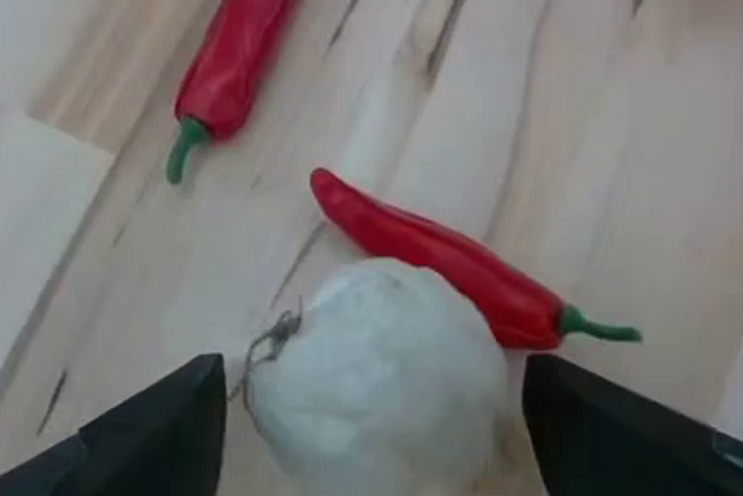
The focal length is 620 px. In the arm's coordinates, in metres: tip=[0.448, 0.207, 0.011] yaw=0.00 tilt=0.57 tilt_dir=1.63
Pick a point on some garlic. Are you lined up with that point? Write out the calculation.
Garlic: pixel (382, 403)
Going straight down, the gripper lands at: (375, 386)
Error right in the picture ≈ 0.000 m
Error up in the picture ≈ -0.003 m
Picture right, in the arm's axes = (cos(yaw), sin(yaw)) = (cos(0.00), sin(0.00)) = (1.000, 0.000)
Picture up, in the arm's axes = (-sin(yaw), cos(yaw)) = (0.000, 1.000)
Move = error right * picture right + error up * picture up = 0.000 * (1.000, 0.000) + (-0.003) * (0.000, 1.000) = (0.000, -0.003) m
Target = tip + move = (0.448, 0.207) + (0.000, -0.003) = (0.448, 0.204) m
Length of the move = sqrt(0.000^2 + (-0.003)^2) = 0.003 m
Lined up (within 0.02 m)? 0.003 < 0.02, so yes
